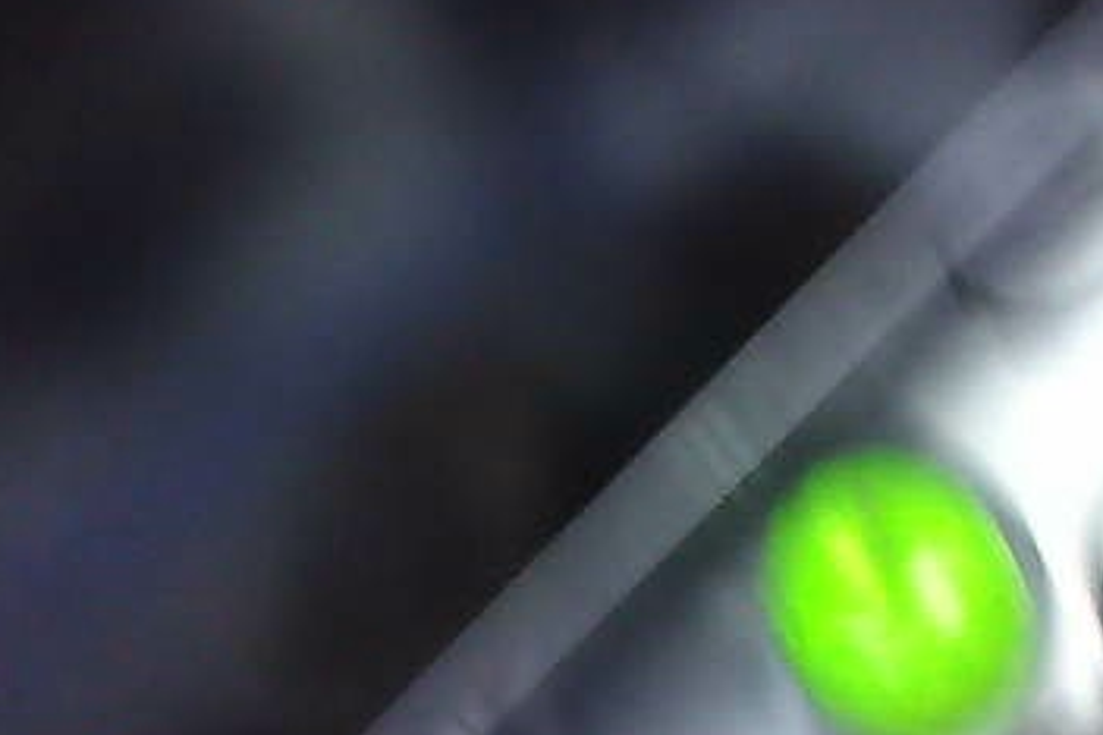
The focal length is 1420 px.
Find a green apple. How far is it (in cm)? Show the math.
Location: (903, 601)
Edge pixels: (788, 659), (1010, 548)
Apparent span = √((1010 − 788)² + (659 − 548)²) = 248 px
Actual span ≈ 7.9 cm
Depth = focal length × actual span / apparent span = 1420 × 7.9 / 248 = 45.2 cm
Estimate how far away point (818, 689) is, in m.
0.445
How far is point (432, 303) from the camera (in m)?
0.355
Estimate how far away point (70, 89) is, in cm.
29.1
